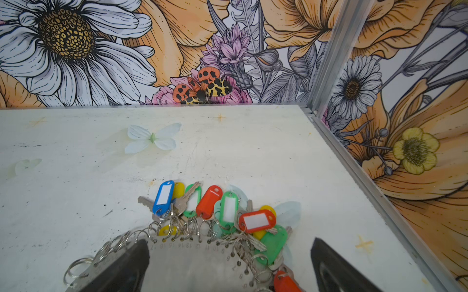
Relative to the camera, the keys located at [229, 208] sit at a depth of 21 centimetres.
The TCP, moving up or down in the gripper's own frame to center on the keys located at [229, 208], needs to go 6 centimetres down.
